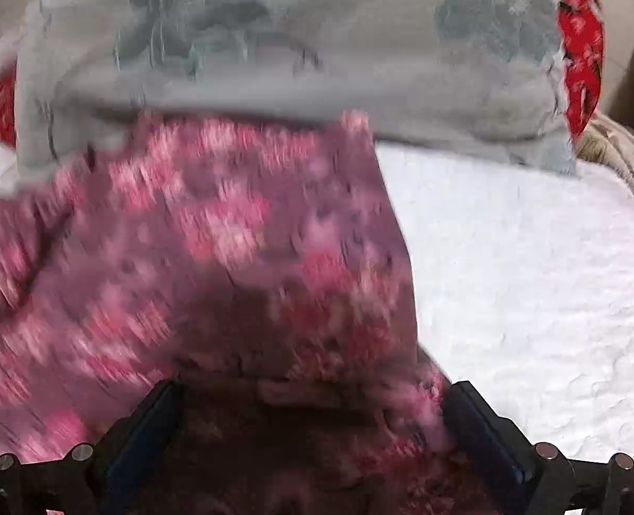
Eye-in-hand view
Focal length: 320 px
shallower of pixel [296, 497] and the white quilted bed cover at [542, 288] = Pixel [296, 497].
farthest of pixel [247, 278] and pixel [326, 391] = Pixel [247, 278].
pixel [424, 251] camera depth = 0.180 m.
pixel [200, 328] depth estimate = 0.126 m.
lens-to-pixel [337, 446] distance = 0.095 m.
pixel [205, 492] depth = 0.081 m.
